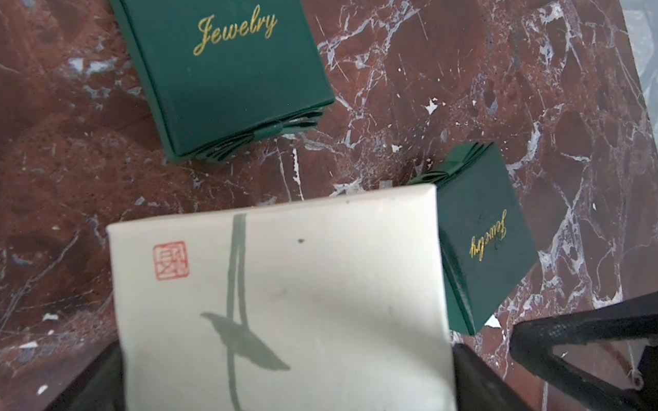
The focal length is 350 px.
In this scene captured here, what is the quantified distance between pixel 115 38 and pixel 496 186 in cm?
23.8

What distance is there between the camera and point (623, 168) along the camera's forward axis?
1.435 feet

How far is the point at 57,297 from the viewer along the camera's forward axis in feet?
0.455

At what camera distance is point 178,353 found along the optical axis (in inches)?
3.50

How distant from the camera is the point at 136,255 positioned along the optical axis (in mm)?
88

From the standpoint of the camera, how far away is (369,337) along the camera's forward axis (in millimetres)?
92

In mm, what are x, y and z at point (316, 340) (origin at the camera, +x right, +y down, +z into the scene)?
(-4, 31, 91)

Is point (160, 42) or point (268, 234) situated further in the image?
point (160, 42)

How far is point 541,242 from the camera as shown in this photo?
0.334 meters

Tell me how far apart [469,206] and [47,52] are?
235mm

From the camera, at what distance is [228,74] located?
14.5 centimetres

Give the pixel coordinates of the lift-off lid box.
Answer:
[288,288]

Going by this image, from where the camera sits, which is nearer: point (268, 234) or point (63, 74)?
point (268, 234)

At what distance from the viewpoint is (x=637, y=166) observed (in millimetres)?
460

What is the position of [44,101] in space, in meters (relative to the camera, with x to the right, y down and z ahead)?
(-0.123, -0.042, 0.136)

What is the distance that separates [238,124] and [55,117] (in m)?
0.080

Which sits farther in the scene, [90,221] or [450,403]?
[90,221]

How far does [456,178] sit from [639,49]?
506mm
